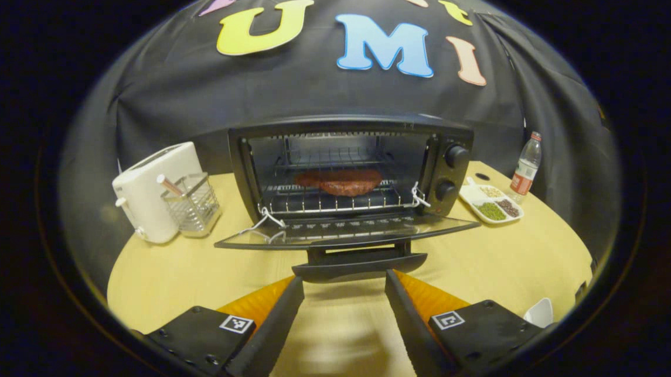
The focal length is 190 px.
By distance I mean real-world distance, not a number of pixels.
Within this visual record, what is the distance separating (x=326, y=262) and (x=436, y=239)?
0.226 m

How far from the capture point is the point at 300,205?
0.345 m

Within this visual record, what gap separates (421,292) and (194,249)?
1.200 feet

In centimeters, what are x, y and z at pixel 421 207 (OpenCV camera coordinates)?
(14.9, 3.7, 30.1)

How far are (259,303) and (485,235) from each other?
1.267 feet

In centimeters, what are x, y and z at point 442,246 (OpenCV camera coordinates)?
(18.0, 11.1, 26.7)

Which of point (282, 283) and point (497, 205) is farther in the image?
point (497, 205)

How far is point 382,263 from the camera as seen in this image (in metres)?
0.149

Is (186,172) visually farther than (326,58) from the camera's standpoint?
No

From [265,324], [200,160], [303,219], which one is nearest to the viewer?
[265,324]

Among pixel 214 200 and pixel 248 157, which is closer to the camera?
pixel 248 157

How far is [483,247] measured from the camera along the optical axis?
24.2 cm

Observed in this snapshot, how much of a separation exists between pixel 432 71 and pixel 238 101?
70.1cm

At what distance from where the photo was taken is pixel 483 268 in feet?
0.665

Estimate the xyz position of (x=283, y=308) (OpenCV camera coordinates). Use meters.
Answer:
(-0.032, 0.084, 0.090)

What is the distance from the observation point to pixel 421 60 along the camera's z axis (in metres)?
0.482

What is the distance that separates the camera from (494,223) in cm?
28.3

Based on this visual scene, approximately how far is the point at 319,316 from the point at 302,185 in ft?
0.912

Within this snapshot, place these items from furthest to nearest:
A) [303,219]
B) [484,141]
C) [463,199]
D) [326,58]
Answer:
[484,141] → [326,58] → [463,199] → [303,219]

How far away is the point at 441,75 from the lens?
510 mm

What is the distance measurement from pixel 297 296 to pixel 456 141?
0.304m

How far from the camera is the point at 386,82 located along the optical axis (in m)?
0.520

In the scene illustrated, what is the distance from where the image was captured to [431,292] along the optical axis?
9.4 centimetres
